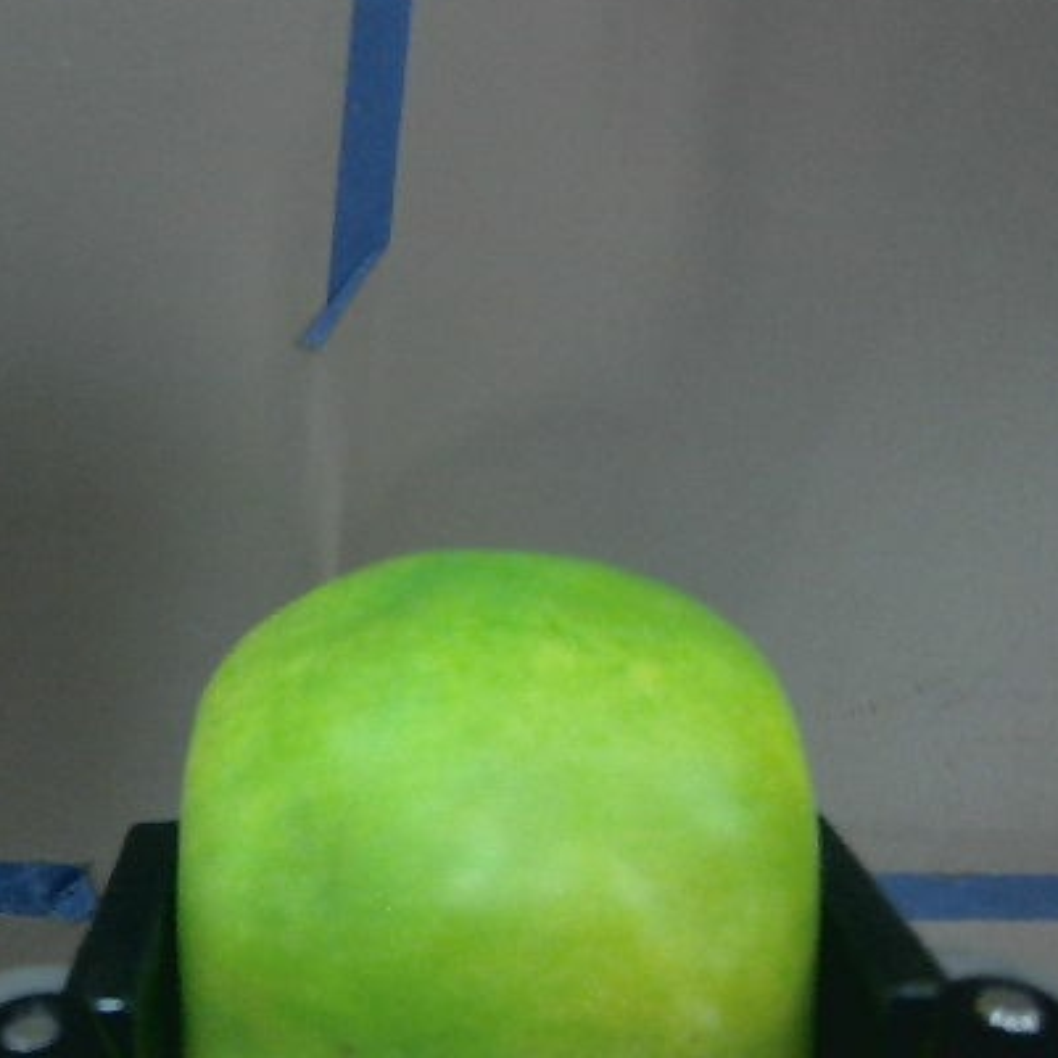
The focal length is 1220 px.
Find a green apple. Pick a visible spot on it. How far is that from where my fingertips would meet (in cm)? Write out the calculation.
Where the fingertips would meet: at (471, 868), depth ≈ 16.0 cm
Green apple: at (502, 800), depth ≈ 15.7 cm
Forward = object depth - fingertip depth = 15.7 - 16.0 = -0.3 cm
Right of the fingertips ≈ 0.4 cm
Down from the fingertips ≈ -1.0 cm
Distance = √(forward² + right² + down²) = √((-0.3)² + 0.4² + (-1.0)²) = 1.1 cm
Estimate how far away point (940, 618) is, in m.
0.231
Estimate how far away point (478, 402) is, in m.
0.215
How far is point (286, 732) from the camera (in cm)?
16.7
